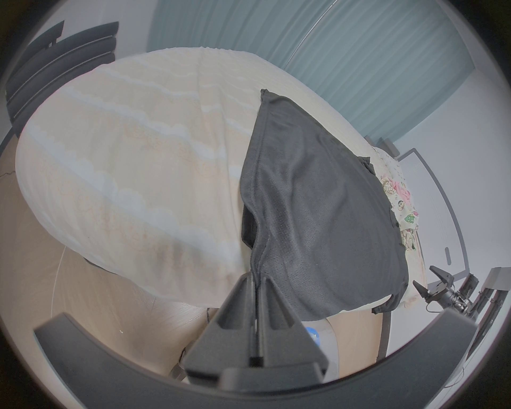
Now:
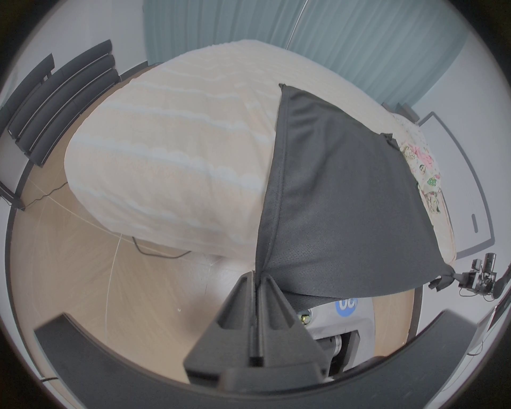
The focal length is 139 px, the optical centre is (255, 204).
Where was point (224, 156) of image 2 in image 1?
[137, 174]
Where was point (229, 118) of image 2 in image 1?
[171, 120]
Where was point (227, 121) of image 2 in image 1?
[166, 124]
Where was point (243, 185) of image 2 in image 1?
[151, 224]
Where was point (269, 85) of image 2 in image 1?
[247, 93]
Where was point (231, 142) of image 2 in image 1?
[157, 154]
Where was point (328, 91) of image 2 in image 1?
[314, 115]
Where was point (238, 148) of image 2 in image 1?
[163, 163]
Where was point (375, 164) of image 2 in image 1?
[355, 202]
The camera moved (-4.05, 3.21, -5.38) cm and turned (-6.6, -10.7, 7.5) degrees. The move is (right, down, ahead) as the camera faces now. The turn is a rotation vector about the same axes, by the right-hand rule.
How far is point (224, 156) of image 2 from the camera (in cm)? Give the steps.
In image 1: (137, 174)
Lens distortion: too large to triangulate
Depth ≈ 15.2 cm
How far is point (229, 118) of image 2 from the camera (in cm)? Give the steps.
In image 1: (171, 120)
Lens distortion: too large to triangulate
Depth ≈ 17.9 cm
